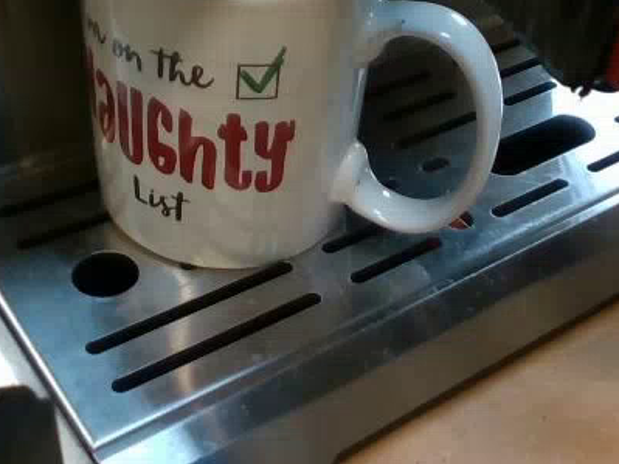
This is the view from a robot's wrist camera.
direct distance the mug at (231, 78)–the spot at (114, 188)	6.5 centimeters.
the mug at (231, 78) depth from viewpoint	24.0 centimeters.
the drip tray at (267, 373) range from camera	26.4 centimeters.
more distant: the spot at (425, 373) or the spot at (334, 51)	The spot at (425, 373).
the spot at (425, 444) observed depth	31.6 centimeters.
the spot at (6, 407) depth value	11.1 centimeters.
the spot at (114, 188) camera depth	28.6 centimeters.
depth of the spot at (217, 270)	29.0 centimeters.
